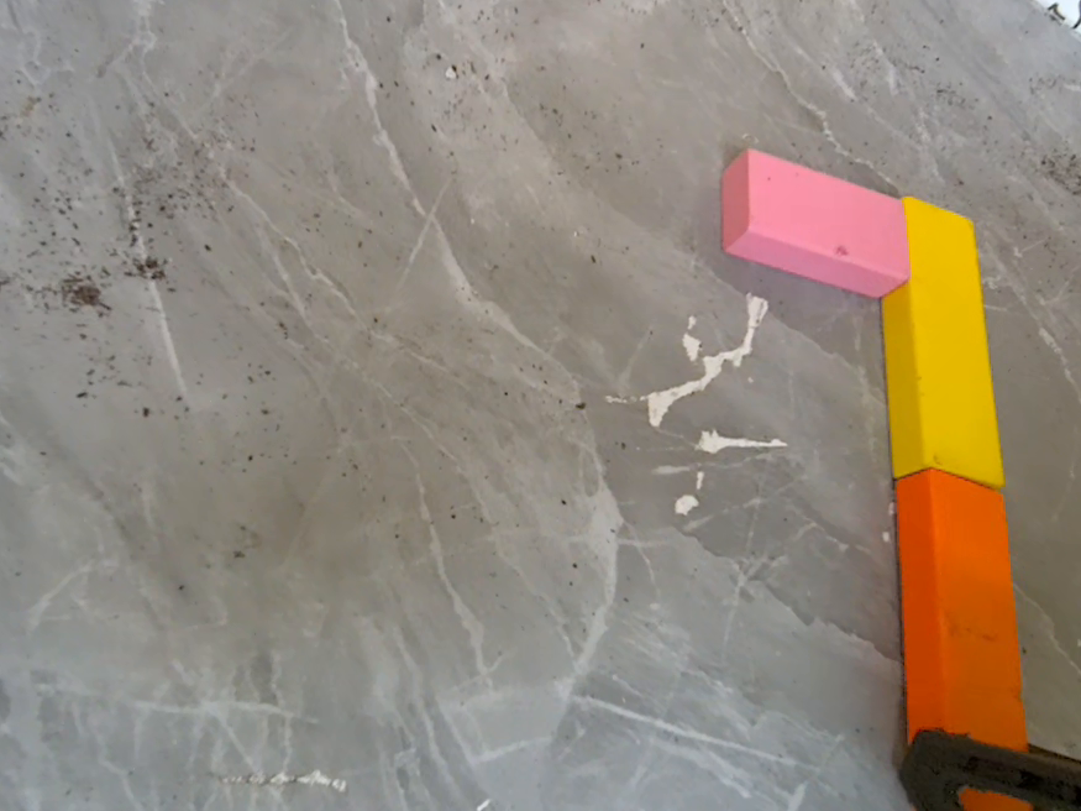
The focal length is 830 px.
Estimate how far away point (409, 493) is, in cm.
20.3
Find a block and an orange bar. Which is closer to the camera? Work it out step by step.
Block: pixel (811, 223), depth ≈ 25.7 cm
Orange bar: pixel (959, 615), depth ≈ 22.8 cm
Depths: 22.8 < 25.7
Closer: orange bar
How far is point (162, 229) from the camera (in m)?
0.203
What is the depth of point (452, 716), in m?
0.190
